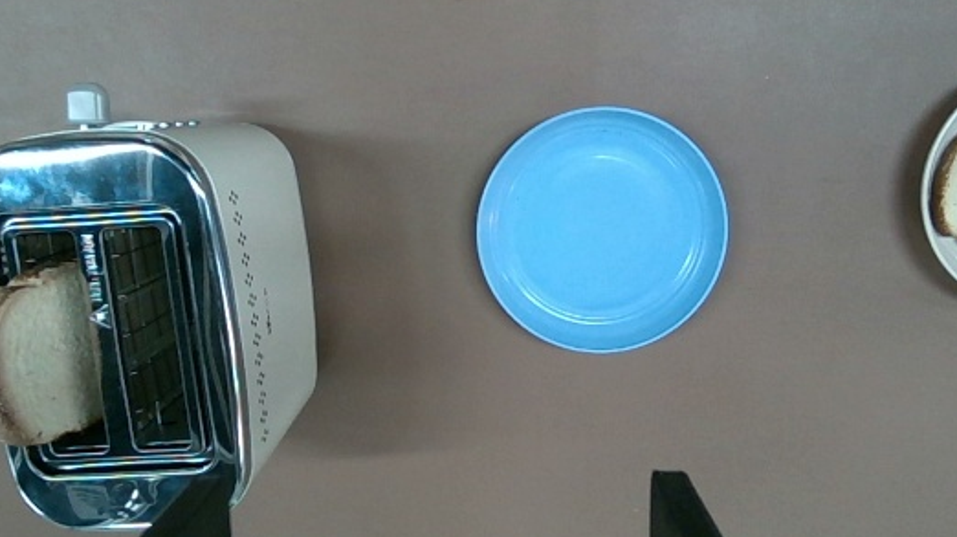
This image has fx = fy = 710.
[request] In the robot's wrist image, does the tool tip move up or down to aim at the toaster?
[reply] Up
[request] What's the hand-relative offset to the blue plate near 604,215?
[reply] Right 0.102 metres; up 0.028 metres; forward 0.416 metres
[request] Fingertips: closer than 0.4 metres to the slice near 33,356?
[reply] Yes
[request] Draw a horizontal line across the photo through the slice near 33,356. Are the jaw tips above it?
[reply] No
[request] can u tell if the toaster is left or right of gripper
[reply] Left
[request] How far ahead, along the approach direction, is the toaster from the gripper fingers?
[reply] 0.248 metres
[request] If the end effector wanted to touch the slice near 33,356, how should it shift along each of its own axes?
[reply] Left 0.247 metres; down 0.036 metres; forward 0.230 metres
